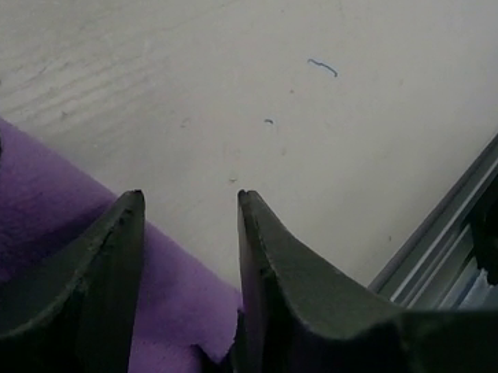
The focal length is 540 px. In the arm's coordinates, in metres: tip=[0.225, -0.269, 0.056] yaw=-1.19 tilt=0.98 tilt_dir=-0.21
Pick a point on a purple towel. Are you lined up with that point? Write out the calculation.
Purple towel: pixel (40, 203)
Where the gripper would land if lowered straight down: (106, 169)
Error right in the picture ~ -0.036 m
Error up in the picture ~ 0.001 m
Picture right, in the arm's axes = (cos(yaw), sin(yaw)) = (cos(-1.19), sin(-1.19)) = (0.372, -0.928)
Picture up, in the arm's axes = (-sin(yaw), cos(yaw)) = (0.928, 0.372)
Move = error right * picture right + error up * picture up = -0.036 * (0.372, -0.928) + 0.001 * (0.928, 0.372) = (-0.012, 0.034) m
New position = tip + move = (0.225, -0.269) + (-0.012, 0.034) = (0.213, -0.235) m
Distance to move = sqrt((-0.012)**2 + 0.034**2) = 0.036 m
Lined up (within 0.02 m)? 0.036 >= 0.02, so no
